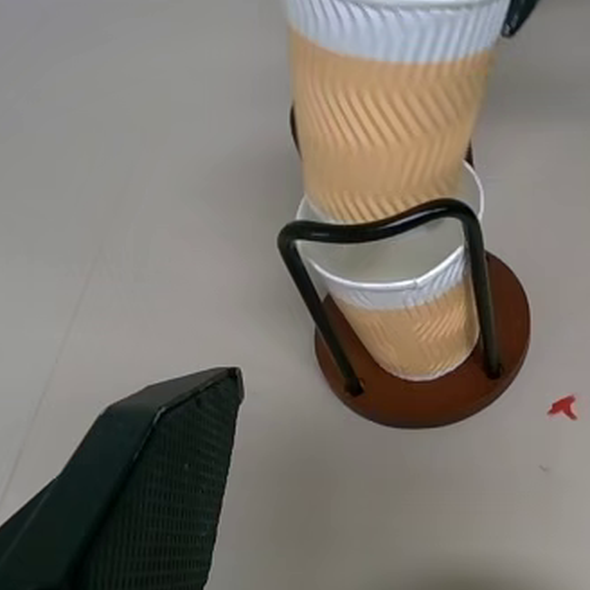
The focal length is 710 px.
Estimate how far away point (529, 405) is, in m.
0.317
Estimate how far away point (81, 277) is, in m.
0.404
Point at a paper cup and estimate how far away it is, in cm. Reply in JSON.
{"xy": [394, 33], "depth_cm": 17.7}
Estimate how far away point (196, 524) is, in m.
0.085
